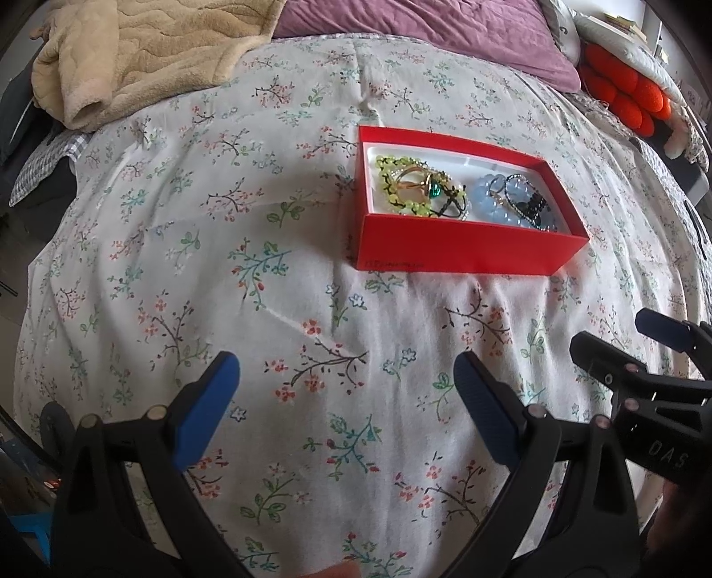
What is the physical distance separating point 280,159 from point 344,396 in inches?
8.16

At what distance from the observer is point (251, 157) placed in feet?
0.771

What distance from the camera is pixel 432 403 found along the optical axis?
148 mm

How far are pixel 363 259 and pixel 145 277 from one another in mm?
177

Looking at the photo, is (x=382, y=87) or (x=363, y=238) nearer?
(x=363, y=238)

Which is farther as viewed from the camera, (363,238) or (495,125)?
(495,125)

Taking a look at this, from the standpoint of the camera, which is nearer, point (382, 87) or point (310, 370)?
point (310, 370)

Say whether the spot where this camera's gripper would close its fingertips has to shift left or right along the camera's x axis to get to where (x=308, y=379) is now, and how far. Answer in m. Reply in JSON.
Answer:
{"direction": "left", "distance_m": 0.021}

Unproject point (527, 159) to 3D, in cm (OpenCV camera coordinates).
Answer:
(16.6, -10.9, 18.9)

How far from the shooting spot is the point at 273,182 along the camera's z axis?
221 millimetres

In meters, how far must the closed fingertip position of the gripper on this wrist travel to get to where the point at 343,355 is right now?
0.031

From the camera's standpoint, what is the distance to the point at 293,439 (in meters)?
0.132

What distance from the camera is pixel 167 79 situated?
0.275 metres

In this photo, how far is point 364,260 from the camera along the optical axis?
17.6 cm

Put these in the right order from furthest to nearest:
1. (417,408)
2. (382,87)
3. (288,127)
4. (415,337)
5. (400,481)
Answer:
(382,87) > (288,127) > (415,337) > (417,408) > (400,481)

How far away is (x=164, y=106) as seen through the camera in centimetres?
28.4

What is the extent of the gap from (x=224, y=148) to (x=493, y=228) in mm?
259

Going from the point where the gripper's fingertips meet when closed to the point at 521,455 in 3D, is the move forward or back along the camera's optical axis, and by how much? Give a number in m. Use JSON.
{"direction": "back", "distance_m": 0.078}

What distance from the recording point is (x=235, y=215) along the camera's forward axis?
201 mm

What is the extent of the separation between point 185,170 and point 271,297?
0.191m

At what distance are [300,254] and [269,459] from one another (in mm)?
133

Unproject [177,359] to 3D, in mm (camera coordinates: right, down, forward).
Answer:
(-110, 52, 152)

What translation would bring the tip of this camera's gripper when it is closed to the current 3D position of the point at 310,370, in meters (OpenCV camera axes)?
(-0.020, 0.018, 0.024)

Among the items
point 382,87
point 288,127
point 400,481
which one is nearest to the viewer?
point 400,481

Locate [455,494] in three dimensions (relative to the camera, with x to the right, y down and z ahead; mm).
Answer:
(67, 129, 117)

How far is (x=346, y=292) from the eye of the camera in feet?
0.582

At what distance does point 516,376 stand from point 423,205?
0.434 feet
